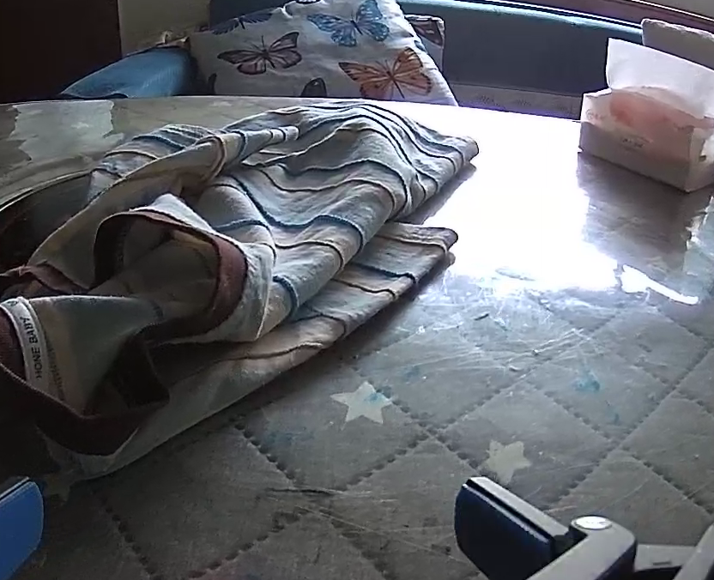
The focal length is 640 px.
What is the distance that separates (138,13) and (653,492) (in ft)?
7.162

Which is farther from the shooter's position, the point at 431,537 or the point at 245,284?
the point at 245,284

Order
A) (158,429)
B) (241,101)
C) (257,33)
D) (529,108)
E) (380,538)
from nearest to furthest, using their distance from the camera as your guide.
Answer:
(380,538), (158,429), (241,101), (257,33), (529,108)

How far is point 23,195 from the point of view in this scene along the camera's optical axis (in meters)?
0.422

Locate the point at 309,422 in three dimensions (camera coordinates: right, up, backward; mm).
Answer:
(-17, -48, -230)

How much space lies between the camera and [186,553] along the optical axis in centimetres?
17.4

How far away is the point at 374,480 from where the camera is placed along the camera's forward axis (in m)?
0.208

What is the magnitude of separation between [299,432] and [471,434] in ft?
0.209

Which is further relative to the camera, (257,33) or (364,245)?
(257,33)

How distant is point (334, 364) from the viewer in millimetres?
263

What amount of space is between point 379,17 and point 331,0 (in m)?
0.148

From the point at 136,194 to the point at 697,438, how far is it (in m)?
0.278

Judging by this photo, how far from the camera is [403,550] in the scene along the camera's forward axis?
7.18 inches

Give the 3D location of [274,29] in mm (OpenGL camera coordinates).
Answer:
(-203, 706, -1615)

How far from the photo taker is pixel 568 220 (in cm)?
41.7

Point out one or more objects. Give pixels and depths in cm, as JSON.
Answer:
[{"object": "striped garment", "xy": [249, 259], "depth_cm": 23.6}]

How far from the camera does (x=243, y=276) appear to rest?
0.230 meters

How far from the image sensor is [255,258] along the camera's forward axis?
0.241 metres
